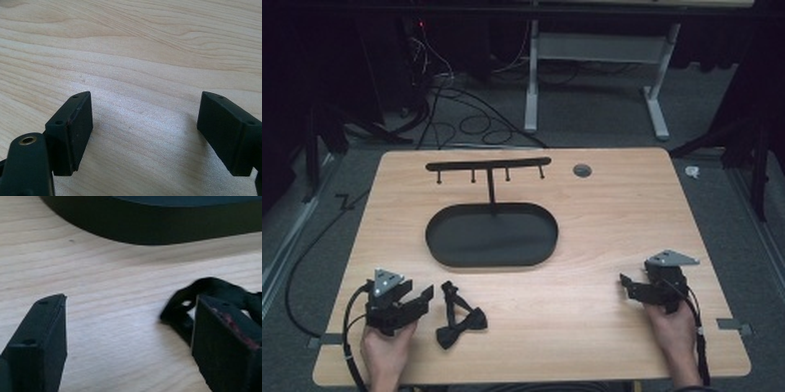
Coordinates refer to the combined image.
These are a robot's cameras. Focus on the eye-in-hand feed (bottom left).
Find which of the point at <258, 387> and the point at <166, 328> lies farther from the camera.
the point at <166, 328>

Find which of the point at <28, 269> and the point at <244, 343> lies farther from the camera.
the point at <28, 269>

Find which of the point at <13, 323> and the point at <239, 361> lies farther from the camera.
the point at <13, 323>

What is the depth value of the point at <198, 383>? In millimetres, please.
137 millimeters

